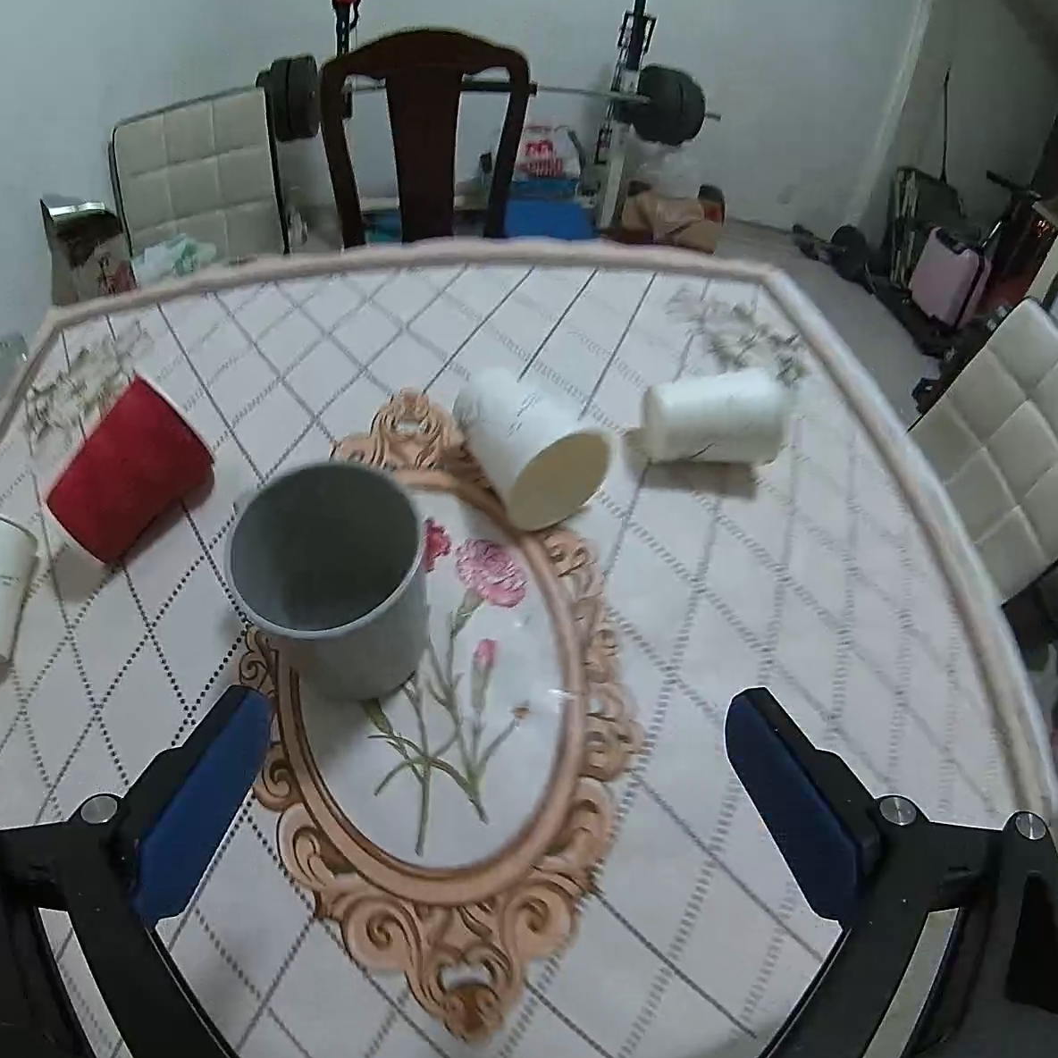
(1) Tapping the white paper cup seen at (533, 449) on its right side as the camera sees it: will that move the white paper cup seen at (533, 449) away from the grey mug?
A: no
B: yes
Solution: A
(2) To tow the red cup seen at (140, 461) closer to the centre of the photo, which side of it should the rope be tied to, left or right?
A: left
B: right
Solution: B
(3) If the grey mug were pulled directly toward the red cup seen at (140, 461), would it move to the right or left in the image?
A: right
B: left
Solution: B
